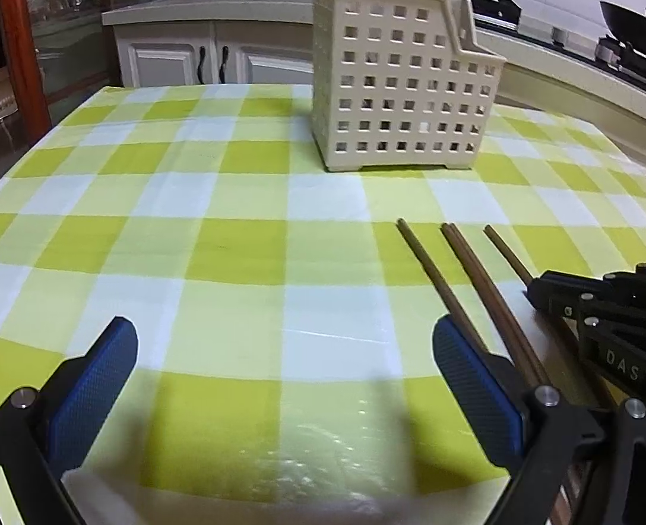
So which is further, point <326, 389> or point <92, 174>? Point <92, 174> lies farther out.
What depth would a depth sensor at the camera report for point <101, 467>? Around 11.8 cm.
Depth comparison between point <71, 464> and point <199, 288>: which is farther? It's point <199, 288>.
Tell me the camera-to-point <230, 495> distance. 12.2 cm or so.
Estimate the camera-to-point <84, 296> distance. About 18.0 cm from the camera.
